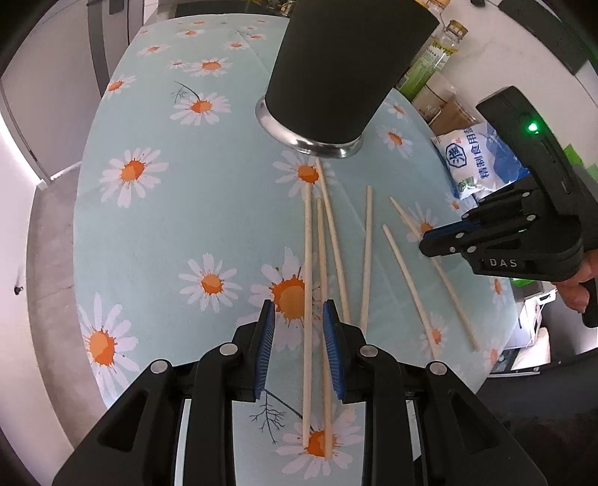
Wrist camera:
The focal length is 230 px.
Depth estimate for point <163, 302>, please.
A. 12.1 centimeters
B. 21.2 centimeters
A
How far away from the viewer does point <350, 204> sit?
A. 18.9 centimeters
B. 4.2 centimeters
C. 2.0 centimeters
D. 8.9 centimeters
A
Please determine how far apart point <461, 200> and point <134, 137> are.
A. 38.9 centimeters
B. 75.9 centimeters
A
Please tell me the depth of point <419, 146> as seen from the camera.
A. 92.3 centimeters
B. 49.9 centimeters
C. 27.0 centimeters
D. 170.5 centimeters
C
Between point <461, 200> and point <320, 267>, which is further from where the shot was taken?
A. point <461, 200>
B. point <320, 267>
A
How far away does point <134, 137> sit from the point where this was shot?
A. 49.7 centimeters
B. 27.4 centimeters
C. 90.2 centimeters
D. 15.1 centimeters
D
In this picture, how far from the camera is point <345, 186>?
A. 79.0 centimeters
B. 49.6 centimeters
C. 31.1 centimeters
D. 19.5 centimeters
D
